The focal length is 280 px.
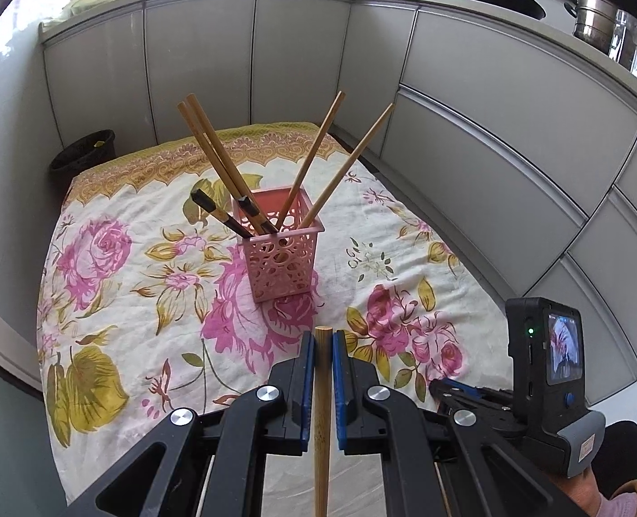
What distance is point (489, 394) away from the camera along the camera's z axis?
19.3 centimetres

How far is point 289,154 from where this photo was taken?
0.526 metres

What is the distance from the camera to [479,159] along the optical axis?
0.645 m

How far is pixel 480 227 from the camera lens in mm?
717

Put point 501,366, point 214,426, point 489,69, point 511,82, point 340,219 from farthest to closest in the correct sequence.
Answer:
1. point 489,69
2. point 511,82
3. point 340,219
4. point 501,366
5. point 214,426

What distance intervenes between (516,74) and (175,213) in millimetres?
799

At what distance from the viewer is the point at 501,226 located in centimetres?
64.6

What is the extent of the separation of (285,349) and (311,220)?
13.1cm

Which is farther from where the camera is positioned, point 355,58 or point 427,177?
point 355,58

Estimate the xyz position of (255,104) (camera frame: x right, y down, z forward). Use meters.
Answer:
(-0.264, -0.639, 1.004)

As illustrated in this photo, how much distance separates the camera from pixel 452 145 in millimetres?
710

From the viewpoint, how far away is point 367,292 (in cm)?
32.5

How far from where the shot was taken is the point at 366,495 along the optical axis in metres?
0.175

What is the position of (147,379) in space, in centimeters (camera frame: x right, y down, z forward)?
(-17.5, 12.0, 22.3)

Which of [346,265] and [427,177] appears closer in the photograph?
[346,265]

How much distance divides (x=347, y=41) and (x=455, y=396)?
4.173 ft

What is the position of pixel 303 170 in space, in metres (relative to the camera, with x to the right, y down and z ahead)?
(-0.016, -0.091, 0.277)

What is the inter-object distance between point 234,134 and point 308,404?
0.603 m

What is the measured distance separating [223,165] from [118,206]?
0.279m

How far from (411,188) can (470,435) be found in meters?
1.016

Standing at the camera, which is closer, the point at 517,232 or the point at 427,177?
the point at 517,232

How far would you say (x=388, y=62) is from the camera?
0.787 m

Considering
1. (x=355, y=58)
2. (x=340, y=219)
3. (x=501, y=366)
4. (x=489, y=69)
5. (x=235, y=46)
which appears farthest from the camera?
(x=355, y=58)
